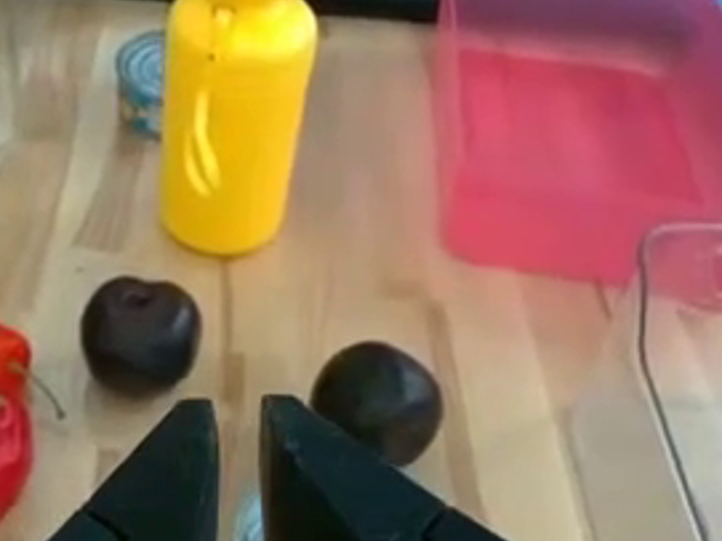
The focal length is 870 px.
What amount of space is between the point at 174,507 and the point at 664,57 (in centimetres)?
69.3

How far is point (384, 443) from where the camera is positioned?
377 millimetres

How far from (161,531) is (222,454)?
1.108 ft

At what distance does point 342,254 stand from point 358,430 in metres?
0.155

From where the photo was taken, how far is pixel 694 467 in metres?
0.453

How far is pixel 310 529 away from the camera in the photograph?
8.1cm

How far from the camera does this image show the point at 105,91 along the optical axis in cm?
57.6

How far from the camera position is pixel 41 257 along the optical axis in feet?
1.504

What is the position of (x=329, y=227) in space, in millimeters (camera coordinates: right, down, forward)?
(-21, -25, 522)

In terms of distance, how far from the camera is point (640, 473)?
443 millimetres

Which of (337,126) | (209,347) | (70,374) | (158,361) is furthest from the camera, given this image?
(337,126)

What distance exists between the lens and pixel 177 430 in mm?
93

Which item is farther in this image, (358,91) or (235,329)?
(358,91)

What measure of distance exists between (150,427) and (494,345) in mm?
189

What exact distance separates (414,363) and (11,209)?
0.826 ft

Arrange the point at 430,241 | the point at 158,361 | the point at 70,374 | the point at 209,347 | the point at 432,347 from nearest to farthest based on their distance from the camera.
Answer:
the point at 158,361 → the point at 70,374 → the point at 209,347 → the point at 432,347 → the point at 430,241

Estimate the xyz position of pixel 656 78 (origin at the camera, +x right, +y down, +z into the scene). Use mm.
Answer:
(212, -141, 706)

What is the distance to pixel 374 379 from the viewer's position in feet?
1.247

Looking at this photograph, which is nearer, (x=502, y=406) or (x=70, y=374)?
(x=70, y=374)

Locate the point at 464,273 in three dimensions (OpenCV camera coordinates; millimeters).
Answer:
(56, 2, 518)

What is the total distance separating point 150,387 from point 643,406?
0.250 m

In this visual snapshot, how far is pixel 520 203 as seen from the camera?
0.487 metres
